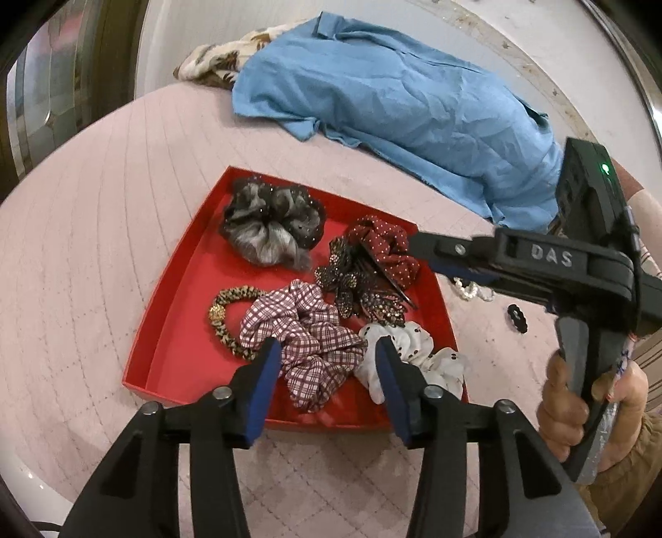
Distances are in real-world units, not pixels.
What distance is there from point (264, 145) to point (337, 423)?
40.4 centimetres

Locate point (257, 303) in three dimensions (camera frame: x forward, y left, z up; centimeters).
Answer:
(15.3, 4.4, -1.6)

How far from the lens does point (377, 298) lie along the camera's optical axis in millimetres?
198

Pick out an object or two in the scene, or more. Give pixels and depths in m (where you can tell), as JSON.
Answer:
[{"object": "sheer grey gauze scrunchie", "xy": [269, 224], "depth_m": 0.206}, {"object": "soft plaid cloth scrunchie", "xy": [306, 344], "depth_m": 0.145}, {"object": "matt pink quilted cloth counter", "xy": [83, 257]}, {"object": "glossy red plastic tray", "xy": [174, 315], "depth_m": 0.158}, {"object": "crumpled blue cloth", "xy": [393, 104], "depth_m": 0.445}]

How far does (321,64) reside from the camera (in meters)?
0.437

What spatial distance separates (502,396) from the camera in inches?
8.72

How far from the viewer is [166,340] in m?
0.144

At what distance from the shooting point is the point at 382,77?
0.454 meters

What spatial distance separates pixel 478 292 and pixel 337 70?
1.793ft

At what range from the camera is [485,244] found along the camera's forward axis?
11.5 centimetres

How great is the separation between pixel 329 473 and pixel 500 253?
0.544 feet

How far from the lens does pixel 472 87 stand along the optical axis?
46.1 centimetres

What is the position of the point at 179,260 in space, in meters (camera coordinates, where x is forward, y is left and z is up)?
(0.164, 0.110, 0.012)

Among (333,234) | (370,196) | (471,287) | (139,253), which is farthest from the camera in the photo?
(370,196)

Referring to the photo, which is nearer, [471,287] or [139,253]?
[139,253]

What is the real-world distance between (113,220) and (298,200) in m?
0.197

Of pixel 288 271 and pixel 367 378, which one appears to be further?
pixel 288 271

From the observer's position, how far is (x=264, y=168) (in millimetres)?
327
